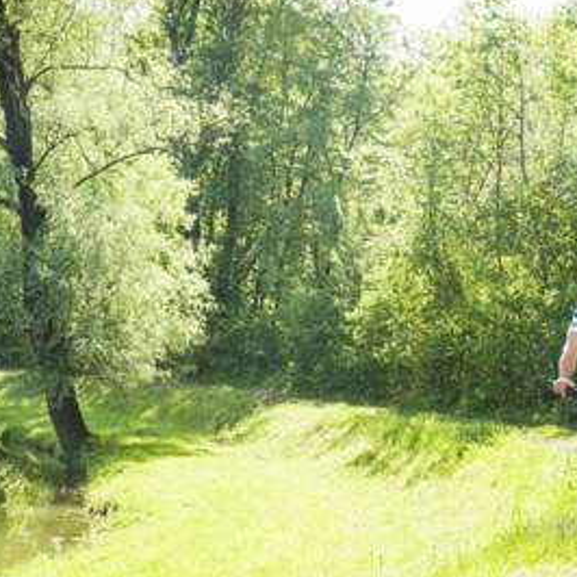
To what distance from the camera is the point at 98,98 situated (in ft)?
77.1

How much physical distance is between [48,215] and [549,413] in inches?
484

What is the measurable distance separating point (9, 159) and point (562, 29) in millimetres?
15601

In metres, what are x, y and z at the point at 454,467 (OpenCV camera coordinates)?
(2.75, 2.98, 16.81)

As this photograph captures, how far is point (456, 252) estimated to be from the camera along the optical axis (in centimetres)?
2631

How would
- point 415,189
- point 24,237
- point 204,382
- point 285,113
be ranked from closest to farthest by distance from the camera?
point 24,237 → point 415,189 → point 204,382 → point 285,113

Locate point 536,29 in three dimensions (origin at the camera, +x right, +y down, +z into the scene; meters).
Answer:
(7.08, -7.45, 28.41)

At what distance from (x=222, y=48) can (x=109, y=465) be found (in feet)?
60.4

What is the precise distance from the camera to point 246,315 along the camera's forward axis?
117 ft

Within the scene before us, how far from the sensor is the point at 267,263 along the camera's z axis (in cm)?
3998

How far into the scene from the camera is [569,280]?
2429 centimetres

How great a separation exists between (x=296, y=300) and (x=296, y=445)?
9858mm

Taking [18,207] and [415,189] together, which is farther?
[415,189]

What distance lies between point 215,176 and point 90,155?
16.7m

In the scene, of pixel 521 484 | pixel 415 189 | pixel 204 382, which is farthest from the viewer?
pixel 204 382

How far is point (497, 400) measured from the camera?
2363 centimetres

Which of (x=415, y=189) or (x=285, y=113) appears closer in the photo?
(x=415, y=189)

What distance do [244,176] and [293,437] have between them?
1853cm

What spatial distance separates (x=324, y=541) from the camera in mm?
14044

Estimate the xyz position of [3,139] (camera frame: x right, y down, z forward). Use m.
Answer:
(-6.73, -3.51, 22.73)

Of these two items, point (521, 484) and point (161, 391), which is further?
point (161, 391)

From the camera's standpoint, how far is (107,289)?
76.9 ft

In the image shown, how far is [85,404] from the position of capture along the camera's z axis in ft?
107
